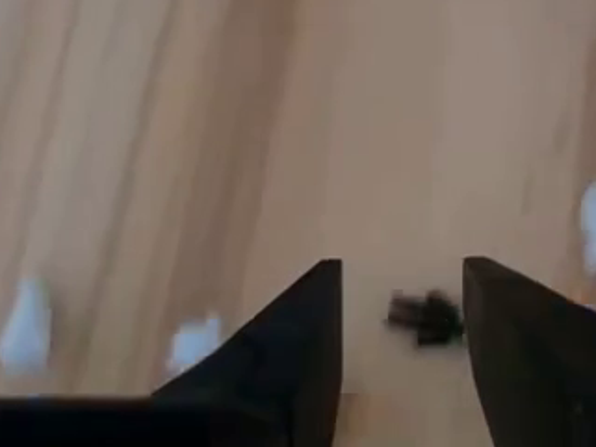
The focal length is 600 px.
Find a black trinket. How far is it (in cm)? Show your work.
Location: (424, 319)
Endpoints: (422, 296), (427, 346)
Span in pixels = sqrt((427 - 422)**2 + (346 - 296)**2) = 50 px
Actual span ~ 1.6 cm
Distance = focal length * actual span / span in pixels = 600 * 1.6 / 50 = 19.2 cm
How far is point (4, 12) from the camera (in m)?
0.238
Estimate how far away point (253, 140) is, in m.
0.217
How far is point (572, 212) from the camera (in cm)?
20.3
